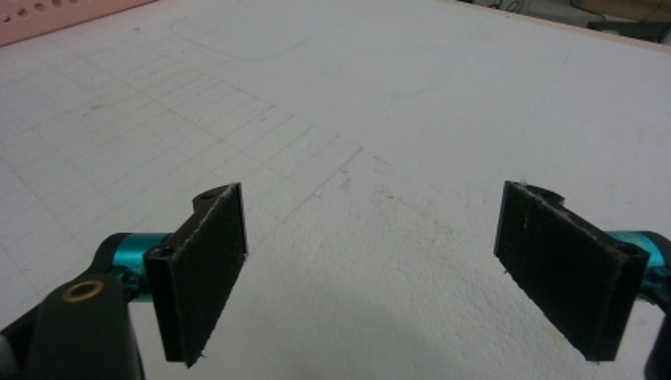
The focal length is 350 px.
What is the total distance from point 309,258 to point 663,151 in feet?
0.740

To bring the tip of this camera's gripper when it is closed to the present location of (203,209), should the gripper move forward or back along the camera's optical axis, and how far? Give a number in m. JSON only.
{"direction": "back", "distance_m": 0.032}

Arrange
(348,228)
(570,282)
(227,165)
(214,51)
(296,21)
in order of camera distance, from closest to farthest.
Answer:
(570,282), (348,228), (227,165), (214,51), (296,21)

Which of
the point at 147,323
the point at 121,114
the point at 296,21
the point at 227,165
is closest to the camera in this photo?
the point at 147,323

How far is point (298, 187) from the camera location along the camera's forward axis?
0.630ft

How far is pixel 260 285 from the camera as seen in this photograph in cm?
15.2

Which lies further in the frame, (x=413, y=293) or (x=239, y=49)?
(x=239, y=49)

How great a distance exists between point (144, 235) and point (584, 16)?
8.194 ft

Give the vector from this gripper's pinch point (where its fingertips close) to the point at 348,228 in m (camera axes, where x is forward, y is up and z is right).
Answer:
(0.060, -0.013, -0.002)

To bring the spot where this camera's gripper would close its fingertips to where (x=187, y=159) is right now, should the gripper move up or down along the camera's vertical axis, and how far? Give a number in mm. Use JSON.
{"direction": "up", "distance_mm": 25}

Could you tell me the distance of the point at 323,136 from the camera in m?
0.222

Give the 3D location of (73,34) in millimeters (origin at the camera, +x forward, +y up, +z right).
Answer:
(343, 156, -263)

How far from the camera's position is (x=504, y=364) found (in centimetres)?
12.8

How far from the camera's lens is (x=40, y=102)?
0.258 meters

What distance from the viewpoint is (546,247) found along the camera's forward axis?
0.264 ft

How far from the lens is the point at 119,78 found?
281 mm

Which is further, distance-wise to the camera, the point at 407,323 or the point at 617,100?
the point at 617,100

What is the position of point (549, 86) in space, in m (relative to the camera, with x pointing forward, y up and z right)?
(0.261, 0.079, 0.164)

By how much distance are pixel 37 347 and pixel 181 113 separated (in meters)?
0.222

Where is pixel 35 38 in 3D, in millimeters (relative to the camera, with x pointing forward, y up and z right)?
(335, 148, -293)

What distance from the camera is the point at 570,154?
0.681ft

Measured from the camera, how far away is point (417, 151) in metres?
0.211

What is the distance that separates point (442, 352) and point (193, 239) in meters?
0.107

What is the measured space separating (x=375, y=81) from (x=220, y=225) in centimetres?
21.5

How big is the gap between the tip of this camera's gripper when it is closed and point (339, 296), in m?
0.053

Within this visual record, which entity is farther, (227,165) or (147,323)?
(227,165)

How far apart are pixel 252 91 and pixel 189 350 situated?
225 millimetres
